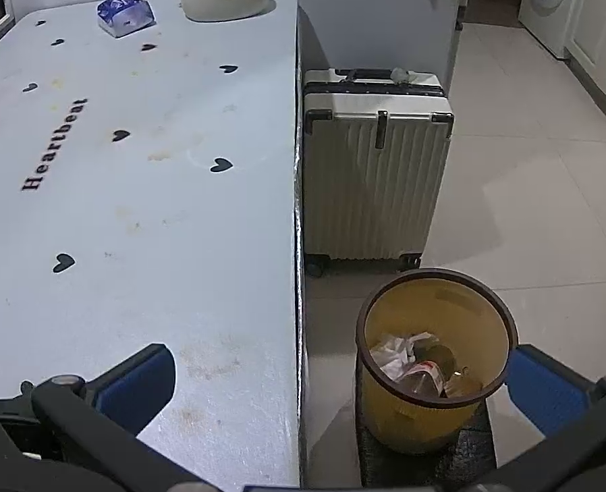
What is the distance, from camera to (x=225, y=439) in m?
0.375

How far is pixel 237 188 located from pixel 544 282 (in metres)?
1.177

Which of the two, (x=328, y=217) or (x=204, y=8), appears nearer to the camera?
(x=204, y=8)

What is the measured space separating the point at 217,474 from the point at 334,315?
1013 millimetres

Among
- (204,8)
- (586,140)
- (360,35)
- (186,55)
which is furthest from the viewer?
(586,140)

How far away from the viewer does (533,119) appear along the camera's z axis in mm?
2013

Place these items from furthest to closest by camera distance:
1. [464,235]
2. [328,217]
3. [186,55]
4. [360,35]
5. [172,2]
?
[464,235], [328,217], [360,35], [172,2], [186,55]

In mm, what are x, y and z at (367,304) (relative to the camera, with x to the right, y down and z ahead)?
(97, 88, 757)

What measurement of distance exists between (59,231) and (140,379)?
18.74 inches

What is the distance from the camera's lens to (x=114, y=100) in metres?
0.722

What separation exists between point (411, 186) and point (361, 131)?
0.212 meters

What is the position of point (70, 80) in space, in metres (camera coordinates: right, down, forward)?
(-0.409, -0.283, 0.778)

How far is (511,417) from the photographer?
44.37 inches

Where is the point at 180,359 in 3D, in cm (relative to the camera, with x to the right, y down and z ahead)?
(-10.8, 9.9, 42.6)

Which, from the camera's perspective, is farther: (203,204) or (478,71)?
(478,71)

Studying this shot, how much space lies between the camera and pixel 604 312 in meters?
1.324

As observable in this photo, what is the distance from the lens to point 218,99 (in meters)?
0.713

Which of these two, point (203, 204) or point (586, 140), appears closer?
point (203, 204)

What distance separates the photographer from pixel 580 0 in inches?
82.82

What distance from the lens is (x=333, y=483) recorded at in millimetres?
1045

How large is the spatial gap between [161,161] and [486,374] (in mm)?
604

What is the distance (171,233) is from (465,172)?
1.447 m

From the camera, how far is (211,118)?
68.0cm
